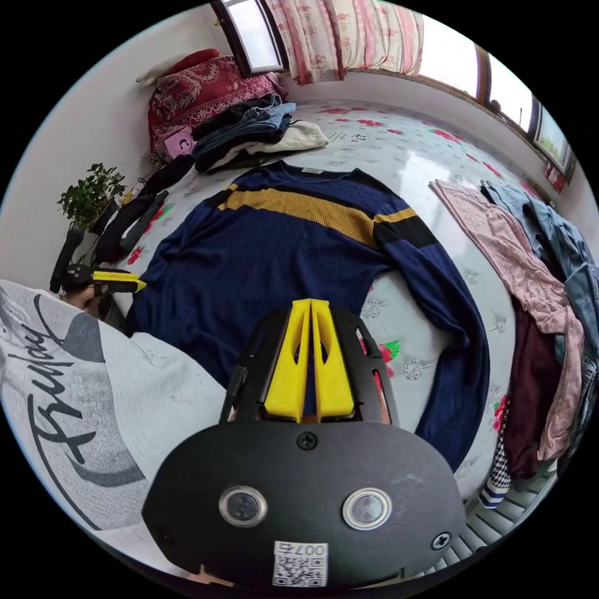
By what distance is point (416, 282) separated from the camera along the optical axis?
258mm

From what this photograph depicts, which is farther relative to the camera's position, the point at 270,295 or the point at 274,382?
the point at 270,295

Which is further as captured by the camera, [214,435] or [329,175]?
[329,175]

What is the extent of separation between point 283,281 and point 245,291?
7.4 cm

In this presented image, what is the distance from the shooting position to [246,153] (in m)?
0.499

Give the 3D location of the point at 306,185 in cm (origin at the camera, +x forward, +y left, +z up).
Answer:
(41.7, -1.6, 33.5)

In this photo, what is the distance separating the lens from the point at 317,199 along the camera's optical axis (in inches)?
15.06

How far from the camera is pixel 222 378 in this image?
0.252 m

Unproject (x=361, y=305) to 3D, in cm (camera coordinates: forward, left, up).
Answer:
(27.0, -9.8, 0.2)

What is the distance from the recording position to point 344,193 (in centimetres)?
38.2

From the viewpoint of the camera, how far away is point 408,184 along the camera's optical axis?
37.7 centimetres

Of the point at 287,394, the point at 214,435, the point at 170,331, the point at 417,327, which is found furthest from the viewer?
the point at 170,331

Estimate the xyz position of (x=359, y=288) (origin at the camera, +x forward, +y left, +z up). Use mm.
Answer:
(279, -98, 29)

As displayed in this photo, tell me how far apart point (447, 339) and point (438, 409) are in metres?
0.117

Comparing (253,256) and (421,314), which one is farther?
(253,256)

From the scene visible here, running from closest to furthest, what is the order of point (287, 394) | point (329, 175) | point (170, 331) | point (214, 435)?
point (214, 435) < point (287, 394) < point (170, 331) < point (329, 175)

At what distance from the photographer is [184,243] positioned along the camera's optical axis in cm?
40.4

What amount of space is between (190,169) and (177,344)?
3.216 ft

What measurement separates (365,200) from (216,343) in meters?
0.445

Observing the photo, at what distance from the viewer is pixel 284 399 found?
6.2 centimetres

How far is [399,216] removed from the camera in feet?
1.089

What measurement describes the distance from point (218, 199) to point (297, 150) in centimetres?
38.1

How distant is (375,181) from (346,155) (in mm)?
212
